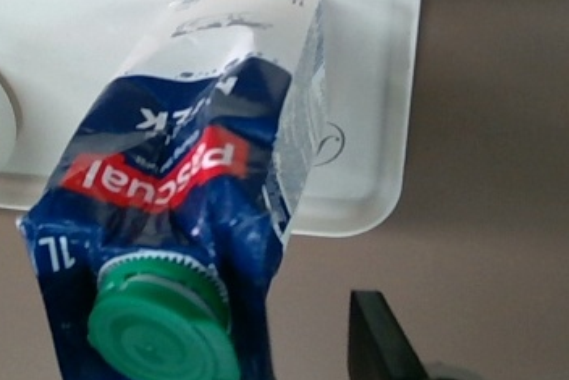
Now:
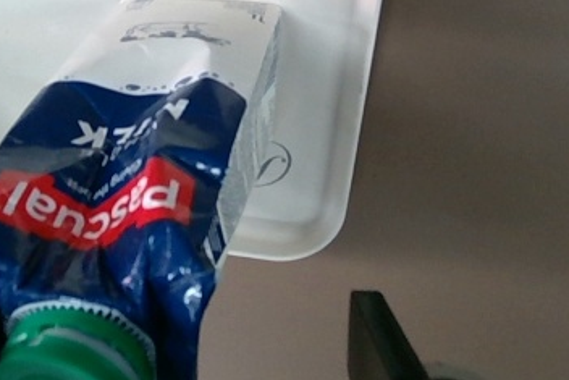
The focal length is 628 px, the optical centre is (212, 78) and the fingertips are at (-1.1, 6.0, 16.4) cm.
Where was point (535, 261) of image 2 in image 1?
out of view
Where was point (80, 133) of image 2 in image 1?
[143, 119]
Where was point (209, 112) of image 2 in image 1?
[256, 86]
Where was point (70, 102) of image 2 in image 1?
[132, 94]
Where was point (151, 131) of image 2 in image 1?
[205, 107]
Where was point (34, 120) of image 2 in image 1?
[102, 112]
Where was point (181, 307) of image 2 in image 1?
[244, 247]
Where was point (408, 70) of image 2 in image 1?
[453, 46]
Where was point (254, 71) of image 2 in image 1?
[297, 49]
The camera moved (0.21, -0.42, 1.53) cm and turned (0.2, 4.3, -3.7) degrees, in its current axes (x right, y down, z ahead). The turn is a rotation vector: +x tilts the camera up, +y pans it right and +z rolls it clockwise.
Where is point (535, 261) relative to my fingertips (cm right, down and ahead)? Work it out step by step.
Match in image 1: out of view, so can't triangulate
Depth ≈ 31.4 cm
Right of the camera ≈ 16.3 cm
Down from the camera ≈ 9.2 cm
Offset = (right, down, depth) − fingertips = (16.3, 9.2, 31.4) − (-1.1, 6.0, 16.4) = (17.4, 3.2, 15.0) cm
Between the fingers? no
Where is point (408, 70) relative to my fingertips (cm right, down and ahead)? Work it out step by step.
Match in image 1: (453, 46)
Lens distortion: small
Without the rotation = (453, 46) rotated by (-0.2, -4.3, 3.7) degrees = (402, 63)
Shift in y = 63 − 70 = -7 px, too small to triangulate
Depth ≈ 28.8 cm
Right of the camera = (x − centre x) × depth ÷ focal length = (408 − 212) × 28.8 ÷ 628 = 9.0 cm
Down from the camera = (y − centre y) × depth ÷ focal length = (70 − 78) × 28.8 ÷ 628 = -0.4 cm
Offset = (right, down, depth) − fingertips = (9.0, -0.4, 28.8) − (-1.1, 6.0, 16.4) = (10.1, -6.4, 12.4) cm
Between the fingers? no
